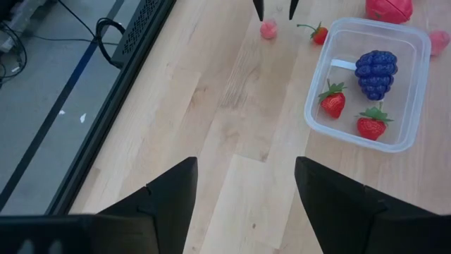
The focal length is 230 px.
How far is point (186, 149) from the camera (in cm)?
34.3
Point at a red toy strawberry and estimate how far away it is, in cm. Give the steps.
Pixel: (332, 99)
Edges: (326, 111), (340, 82)
Span in pixels = √((340 - 326)² + (111 - 82)²) = 32 px
Actual span ≈ 4.4 cm
Distance = focal length · actual span / span in pixels = 230 · 4.4 / 32 = 31.6 cm
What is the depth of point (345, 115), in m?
0.319
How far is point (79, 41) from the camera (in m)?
1.628
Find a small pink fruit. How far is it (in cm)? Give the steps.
Pixel: (268, 29)
Edges: (268, 20), (268, 39)
Span in pixels = 39 - 20 = 19 px
Actual span ≈ 2.9 cm
Distance = focal length · actual span / span in pixels = 230 · 2.9 / 19 = 35.1 cm
